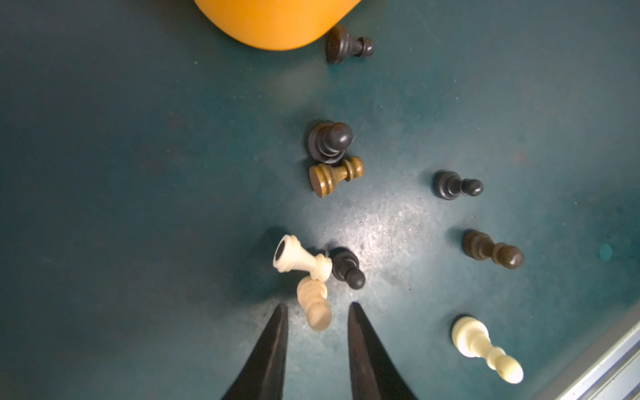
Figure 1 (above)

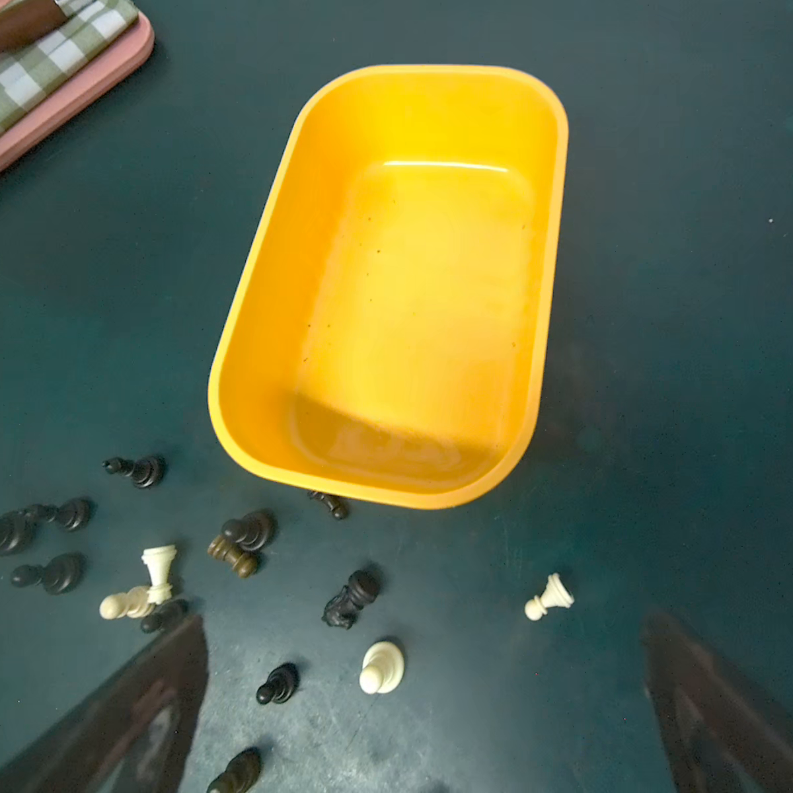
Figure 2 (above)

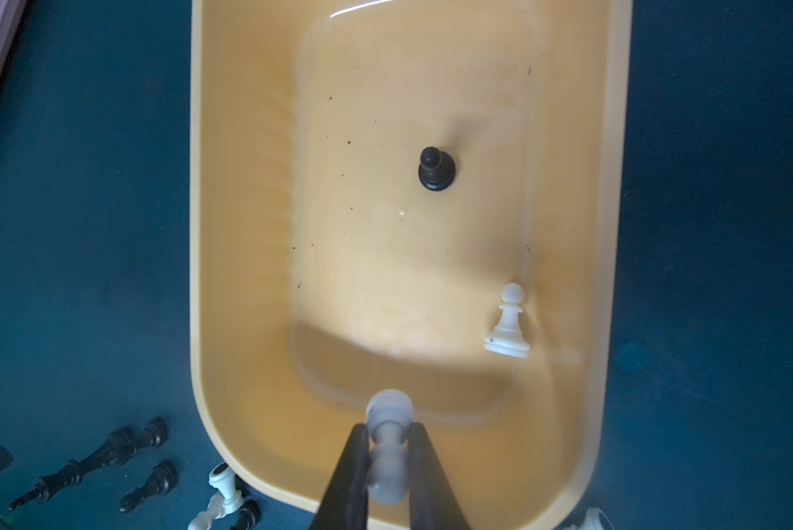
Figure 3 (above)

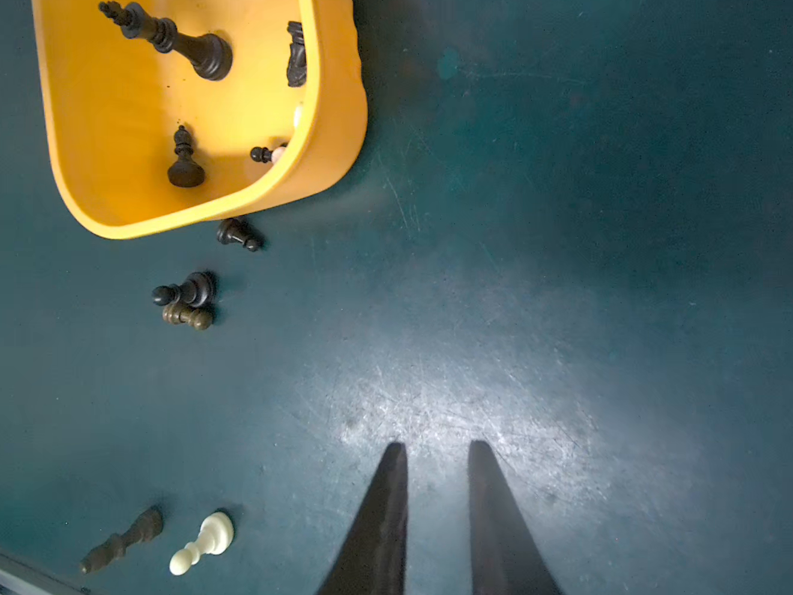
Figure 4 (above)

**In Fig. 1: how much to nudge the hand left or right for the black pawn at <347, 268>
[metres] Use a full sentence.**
I need to move sideways to line up with the black pawn at <347, 268>, and the move is 0.015 m to the right.

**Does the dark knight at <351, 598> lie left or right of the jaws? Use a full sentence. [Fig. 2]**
In the photo, the dark knight at <351, 598> is found to the left of the gripper.

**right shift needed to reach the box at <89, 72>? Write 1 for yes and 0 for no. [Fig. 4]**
0

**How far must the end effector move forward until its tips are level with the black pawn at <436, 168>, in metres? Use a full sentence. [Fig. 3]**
Projected onto the approach axis, the distance from the fingertips to the black pawn at <436, 168> comes to 0.095 m.

